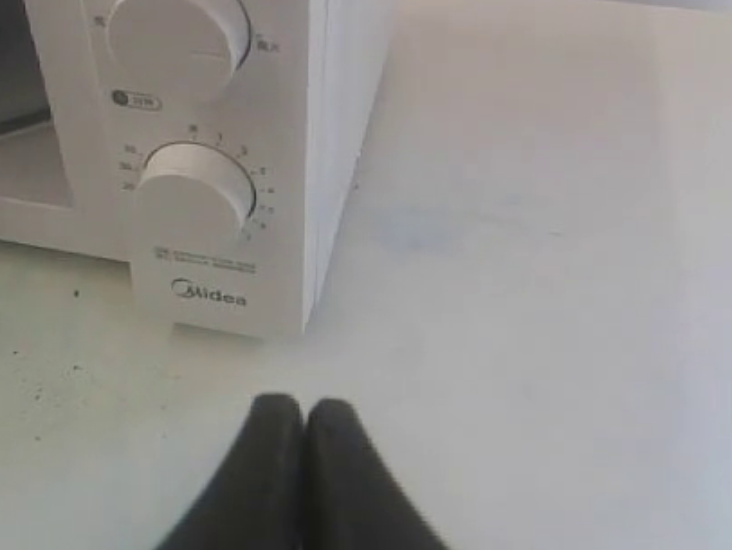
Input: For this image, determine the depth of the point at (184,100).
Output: 0.322 metres.
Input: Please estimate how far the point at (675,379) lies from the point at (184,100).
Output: 0.277 metres.
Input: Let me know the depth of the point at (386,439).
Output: 0.419 metres.
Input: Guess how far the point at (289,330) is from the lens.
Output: 0.427 metres.
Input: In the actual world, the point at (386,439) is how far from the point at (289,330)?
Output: 0.068 metres.
